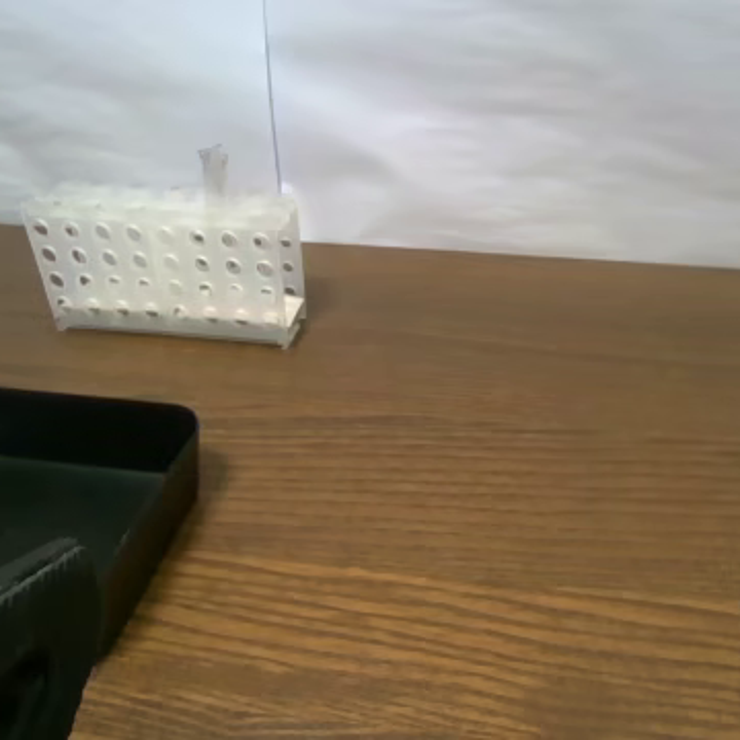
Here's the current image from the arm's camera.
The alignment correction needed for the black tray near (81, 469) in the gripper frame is 189 mm left and 142 mm down.
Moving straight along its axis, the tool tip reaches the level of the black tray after 218 mm.
